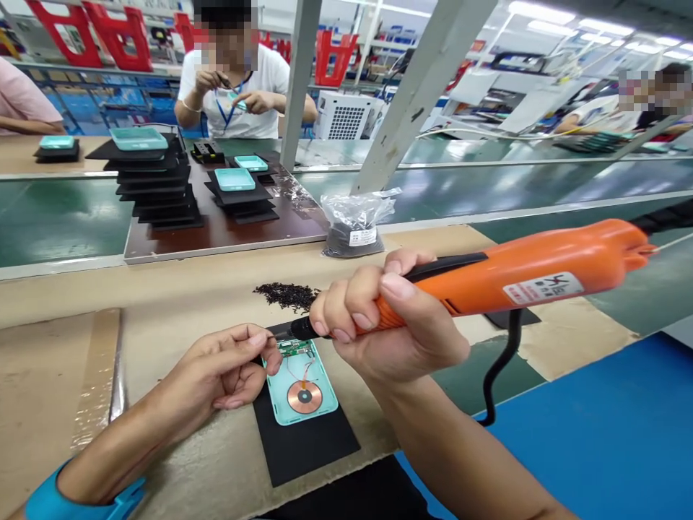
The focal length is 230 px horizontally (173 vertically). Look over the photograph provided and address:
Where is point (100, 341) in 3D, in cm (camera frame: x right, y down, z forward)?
(-31.0, 14.0, 22.5)

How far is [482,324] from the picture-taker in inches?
17.46

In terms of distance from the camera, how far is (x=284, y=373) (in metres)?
0.268

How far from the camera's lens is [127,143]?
0.277m

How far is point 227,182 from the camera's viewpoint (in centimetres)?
42.6

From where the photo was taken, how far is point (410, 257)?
15.7cm

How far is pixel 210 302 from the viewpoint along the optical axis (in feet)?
1.029

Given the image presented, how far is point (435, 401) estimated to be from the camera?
0.628 ft

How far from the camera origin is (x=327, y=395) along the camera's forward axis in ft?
0.866

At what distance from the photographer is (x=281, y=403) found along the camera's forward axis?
0.798 ft

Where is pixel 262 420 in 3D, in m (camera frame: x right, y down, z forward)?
(-0.090, 0.233, 0.230)

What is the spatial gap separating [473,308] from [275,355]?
189mm

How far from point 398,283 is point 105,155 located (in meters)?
0.434

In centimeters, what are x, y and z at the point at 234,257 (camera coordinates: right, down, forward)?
(-21.5, -0.8, 40.5)
